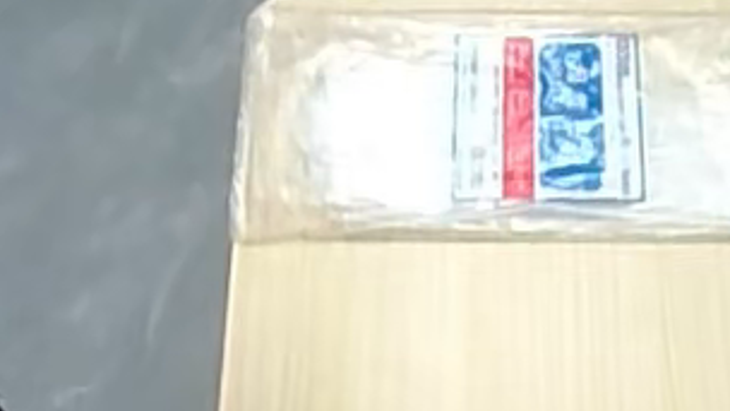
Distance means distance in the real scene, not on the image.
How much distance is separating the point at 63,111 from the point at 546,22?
99.7cm

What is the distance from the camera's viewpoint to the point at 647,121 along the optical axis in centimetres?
86.8

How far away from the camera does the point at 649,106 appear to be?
872mm

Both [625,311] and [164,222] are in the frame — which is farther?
[164,222]

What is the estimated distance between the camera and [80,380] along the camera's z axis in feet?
5.179

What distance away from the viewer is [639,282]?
2.723 ft

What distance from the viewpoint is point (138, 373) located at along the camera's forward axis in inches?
62.35

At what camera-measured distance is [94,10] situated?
1805mm

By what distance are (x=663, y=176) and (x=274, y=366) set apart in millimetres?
260

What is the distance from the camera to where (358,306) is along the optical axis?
2.747 ft

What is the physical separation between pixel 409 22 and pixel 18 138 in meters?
0.973

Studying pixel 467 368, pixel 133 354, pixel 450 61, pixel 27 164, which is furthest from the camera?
pixel 27 164

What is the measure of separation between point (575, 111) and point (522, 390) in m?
0.182

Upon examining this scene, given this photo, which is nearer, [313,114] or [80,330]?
[313,114]

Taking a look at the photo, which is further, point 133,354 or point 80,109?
point 80,109

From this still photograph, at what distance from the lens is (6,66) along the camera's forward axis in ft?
6.003

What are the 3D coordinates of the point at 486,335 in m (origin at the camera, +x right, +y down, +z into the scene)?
(0.071, 0.076, 0.824)

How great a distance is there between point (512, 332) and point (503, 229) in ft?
0.215

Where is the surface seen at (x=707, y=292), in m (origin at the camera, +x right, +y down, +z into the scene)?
(0.203, 0.051, 0.824)

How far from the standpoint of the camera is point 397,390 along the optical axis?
0.809 metres

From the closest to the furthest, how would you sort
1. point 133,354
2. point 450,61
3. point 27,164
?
1. point 450,61
2. point 133,354
3. point 27,164

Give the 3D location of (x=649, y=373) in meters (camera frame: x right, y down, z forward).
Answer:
(0.164, 0.097, 0.803)

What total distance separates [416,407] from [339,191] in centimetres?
14.6
